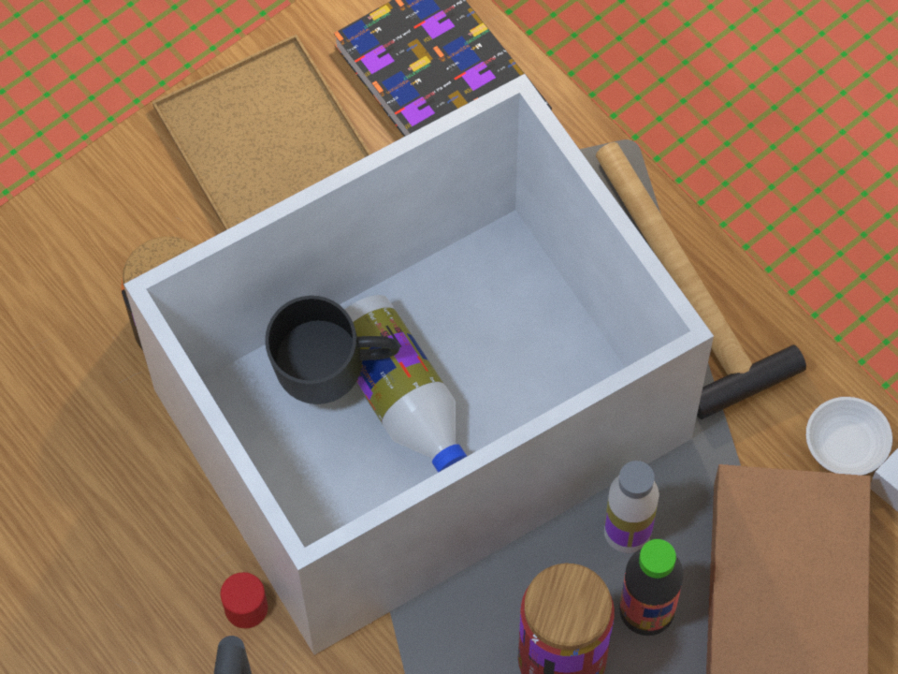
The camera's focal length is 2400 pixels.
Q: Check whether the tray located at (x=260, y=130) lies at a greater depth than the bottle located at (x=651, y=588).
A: Yes
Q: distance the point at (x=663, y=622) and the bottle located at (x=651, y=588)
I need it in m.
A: 0.08
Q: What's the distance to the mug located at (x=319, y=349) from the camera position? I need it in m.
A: 2.18
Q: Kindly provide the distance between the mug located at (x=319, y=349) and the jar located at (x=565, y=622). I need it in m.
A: 0.37
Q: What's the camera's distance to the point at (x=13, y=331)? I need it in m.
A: 2.26
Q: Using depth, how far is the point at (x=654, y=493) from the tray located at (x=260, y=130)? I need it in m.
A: 0.57
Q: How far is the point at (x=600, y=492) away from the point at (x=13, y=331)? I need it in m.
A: 0.57
